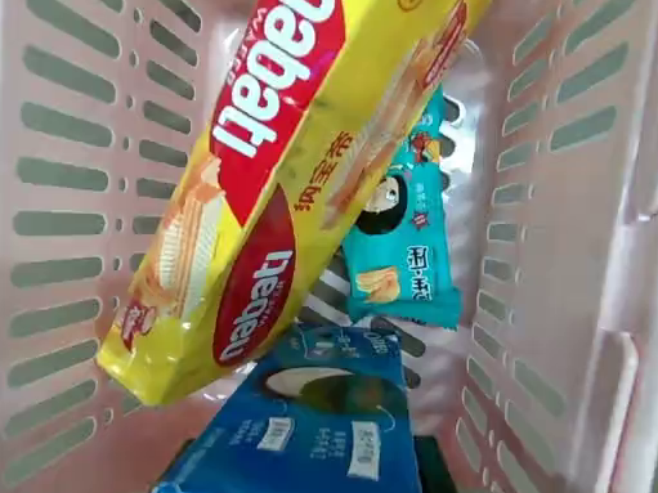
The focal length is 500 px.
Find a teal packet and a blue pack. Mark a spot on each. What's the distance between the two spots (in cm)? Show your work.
Teal packet: pixel (395, 249), depth ≈ 23.2 cm
Blue pack: pixel (304, 461), depth ≈ 11.7 cm
Difference in the image plane ≈ 6.6 cm
Depth difference = 23.2 - 11.7 = 11.5 cm
Straight-line distance = sqrt(difference in the image plane^2 + depth difference^2) = sqrt(6.6^2 + 11.5^2) = 13.3 cm
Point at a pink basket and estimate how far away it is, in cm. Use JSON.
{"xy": [75, 76], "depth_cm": 16.9}
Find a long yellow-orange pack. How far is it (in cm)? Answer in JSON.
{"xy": [344, 55], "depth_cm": 14.6}
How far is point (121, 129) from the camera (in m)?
0.199
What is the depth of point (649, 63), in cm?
12.3
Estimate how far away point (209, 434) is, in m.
0.127
